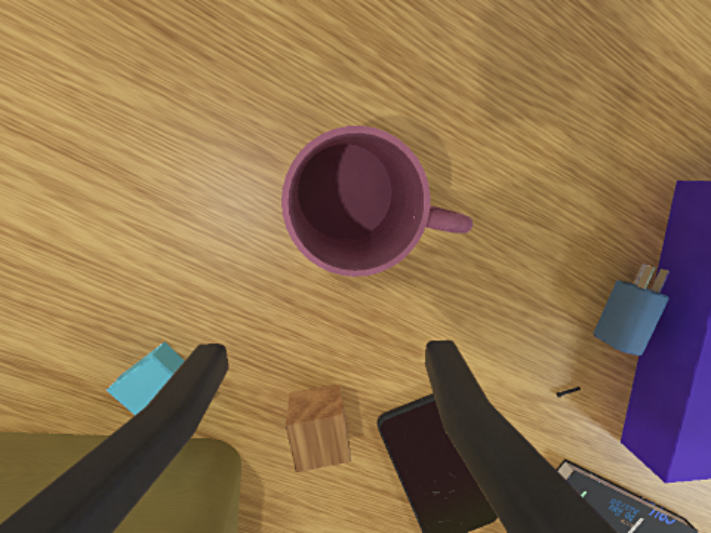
Input: can u tell if the phone is left or right of gripper
Output: right
Input: fingertips to the block at (317, 428), full move in tool frame pls
Measure in inches.
Output: left by 0.7, down by 4.9, forward by 3.9
Input: how far forward along the gripper's axis is the plug relative to the finger tips
Measure in inches. Digits only.
Output: 5.5
Input: The distance from the gripper fingertips to the block at (145, 378) is what (inches)? Digits only.
Output: 7.6
Input: What is the two-direction offset between the gripper axis and the mug (inches)?
Output: right by 0.5, up by 0.8
Input: Find: distance between gripper tips and the spot at (470, 73). Measure in inches. Digits only.
Output: 8.5
